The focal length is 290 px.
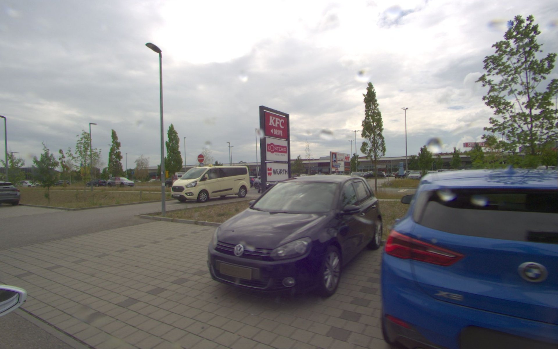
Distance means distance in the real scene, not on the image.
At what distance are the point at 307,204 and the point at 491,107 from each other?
677 centimetres

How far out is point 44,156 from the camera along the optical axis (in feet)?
86.9

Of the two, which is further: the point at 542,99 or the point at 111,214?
the point at 111,214

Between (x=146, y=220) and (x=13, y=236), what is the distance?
3.30 metres

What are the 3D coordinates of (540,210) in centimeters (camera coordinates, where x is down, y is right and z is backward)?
(18, 158, -172)

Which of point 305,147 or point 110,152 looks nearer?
point 110,152

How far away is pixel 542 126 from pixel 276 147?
970 cm

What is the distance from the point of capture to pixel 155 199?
17.9 metres

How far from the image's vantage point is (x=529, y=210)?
1.66 meters

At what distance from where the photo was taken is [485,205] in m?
1.91

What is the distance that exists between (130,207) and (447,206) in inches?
577

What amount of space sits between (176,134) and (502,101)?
28097mm

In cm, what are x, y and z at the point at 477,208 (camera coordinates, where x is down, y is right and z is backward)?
(19, 134, -193)

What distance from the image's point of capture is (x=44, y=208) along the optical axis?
47.4 ft

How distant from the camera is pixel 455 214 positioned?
2.17 meters

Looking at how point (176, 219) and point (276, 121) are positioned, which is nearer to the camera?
point (176, 219)

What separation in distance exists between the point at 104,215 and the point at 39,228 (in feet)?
9.04

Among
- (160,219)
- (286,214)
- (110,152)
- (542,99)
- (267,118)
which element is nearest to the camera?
(286,214)

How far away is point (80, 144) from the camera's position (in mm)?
22371

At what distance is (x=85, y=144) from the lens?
22.8m

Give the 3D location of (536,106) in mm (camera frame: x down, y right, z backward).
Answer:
(-1924, 6986, -7761)

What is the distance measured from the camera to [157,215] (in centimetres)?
1108

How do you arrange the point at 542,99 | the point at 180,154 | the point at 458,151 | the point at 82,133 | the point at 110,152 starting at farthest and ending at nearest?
the point at 458,151
the point at 110,152
the point at 180,154
the point at 82,133
the point at 542,99
